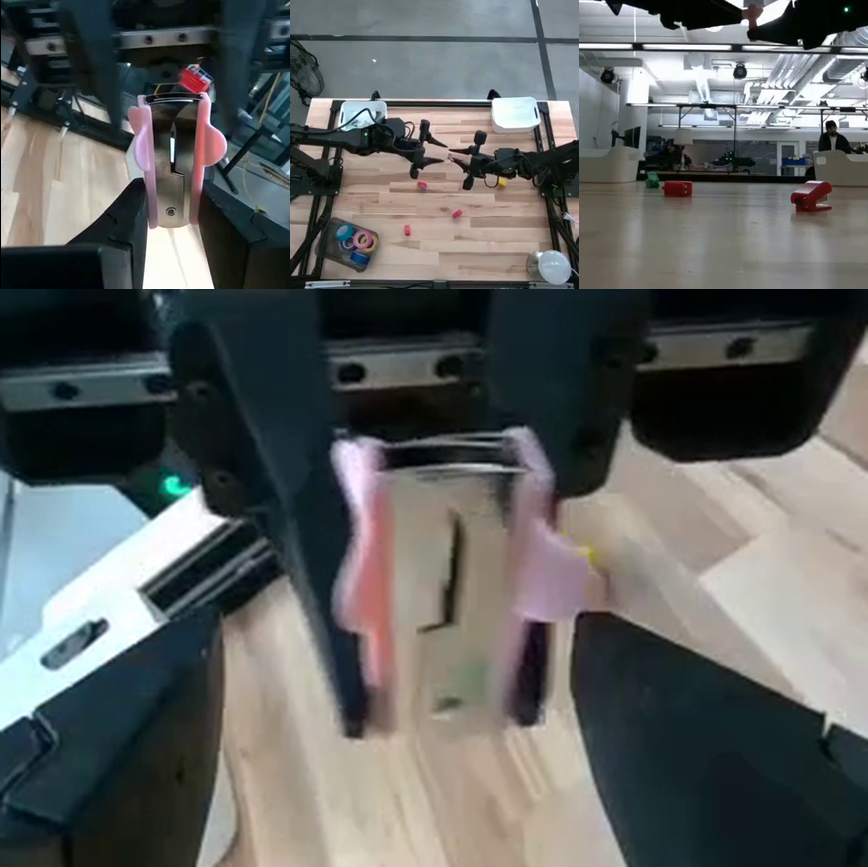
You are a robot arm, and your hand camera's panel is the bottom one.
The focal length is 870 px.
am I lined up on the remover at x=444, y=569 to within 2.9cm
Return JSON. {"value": true}
